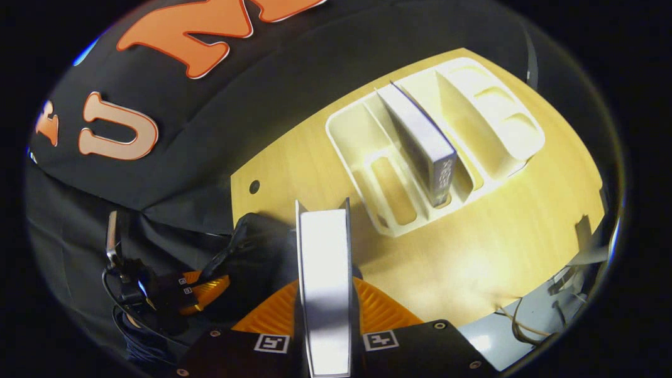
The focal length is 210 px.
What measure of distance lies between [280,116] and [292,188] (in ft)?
0.849

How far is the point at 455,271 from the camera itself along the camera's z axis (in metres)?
0.320

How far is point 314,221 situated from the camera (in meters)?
0.125

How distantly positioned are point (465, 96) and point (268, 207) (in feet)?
2.031

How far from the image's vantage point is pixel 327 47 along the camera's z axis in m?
0.367

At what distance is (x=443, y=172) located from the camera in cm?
21.9

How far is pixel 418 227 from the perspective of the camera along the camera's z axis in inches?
15.19

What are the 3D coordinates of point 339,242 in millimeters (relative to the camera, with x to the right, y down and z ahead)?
(2, 38, 121)

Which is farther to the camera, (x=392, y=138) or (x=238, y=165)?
(x=238, y=165)

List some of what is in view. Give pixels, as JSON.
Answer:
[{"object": "white bookshelf", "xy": [500, 123]}, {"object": "schoolbag", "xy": [258, 243]}]

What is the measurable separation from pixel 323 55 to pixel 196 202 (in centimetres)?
91.0

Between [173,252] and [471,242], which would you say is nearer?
[471,242]

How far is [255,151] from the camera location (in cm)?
69.8

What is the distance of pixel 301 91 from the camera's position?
0.498 m

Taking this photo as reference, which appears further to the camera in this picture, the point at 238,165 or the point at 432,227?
the point at 238,165

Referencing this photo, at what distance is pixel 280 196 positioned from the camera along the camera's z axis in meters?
0.601

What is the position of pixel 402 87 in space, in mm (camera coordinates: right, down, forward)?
(122, -204, 300)

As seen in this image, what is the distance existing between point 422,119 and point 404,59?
18.33 inches
